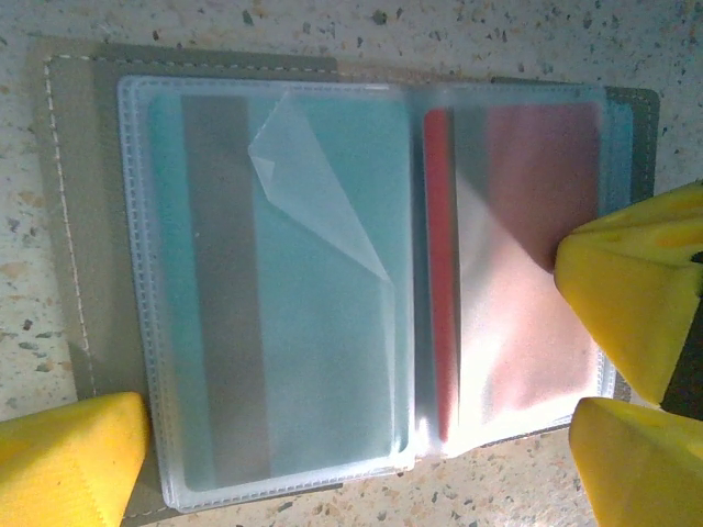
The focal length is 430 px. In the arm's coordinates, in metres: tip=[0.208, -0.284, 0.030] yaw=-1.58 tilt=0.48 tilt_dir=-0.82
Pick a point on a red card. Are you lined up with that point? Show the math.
Red card: pixel (527, 209)
Going straight down, the gripper lands at: (342, 399)
Error right in the picture: about 0.049 m
Error up in the picture: about 0.044 m
Picture right, in the arm's axes = (cos(yaw), sin(yaw)) = (cos(-1.58), sin(-1.58)) = (-0.009, -1.000)
Picture up, in the arm's axes = (-sin(yaw), cos(yaw)) = (1.000, -0.009)
Move = error right * picture right + error up * picture up = 0.049 * (-0.009, -1.000) + 0.044 * (1.000, -0.009) = (0.044, -0.049) m
Target = tip + move = (0.208, -0.284) + (0.044, -0.049) = (0.252, -0.333) m
Distance to move = sqrt(0.044^2 + (-0.049)^2) = 0.066 m
Lined up (within 0.02 m)? 0.066 >= 0.02, so no
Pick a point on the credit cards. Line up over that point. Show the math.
Credit cards: pixel (319, 362)
Going straight down, the gripper lands at: (342, 399)
Error right in the picture: about -0.006 m
Error up in the picture: about 0.010 m
Picture right, in the arm's axes = (cos(yaw), sin(yaw)) = (cos(-1.58), sin(-1.58)) = (-0.009, -1.000)
Picture up, in the arm's axes = (-sin(yaw), cos(yaw)) = (1.000, -0.009)
Move = error right * picture right + error up * picture up = -0.006 * (-0.009, -1.000) + 0.010 * (1.000, -0.009) = (0.010, 0.006) m
Target = tip + move = (0.208, -0.284) + (0.010, 0.006) = (0.218, -0.278) m
Distance to move = sqrt(0.010^2 + 0.006^2) = 0.012 m
Lined up before the move (within 0.02 m)? 0.012 < 0.02, so yes
